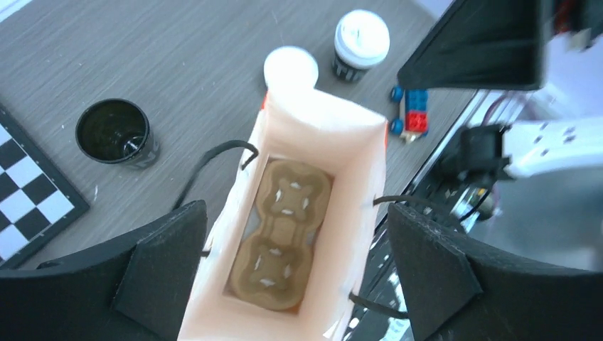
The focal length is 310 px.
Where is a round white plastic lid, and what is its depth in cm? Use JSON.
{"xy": [289, 64], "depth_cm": 53.0}
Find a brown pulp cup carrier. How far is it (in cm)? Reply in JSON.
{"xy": [273, 261], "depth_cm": 45.5}
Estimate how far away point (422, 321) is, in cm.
10.8
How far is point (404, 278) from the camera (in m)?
0.13
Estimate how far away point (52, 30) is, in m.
0.52
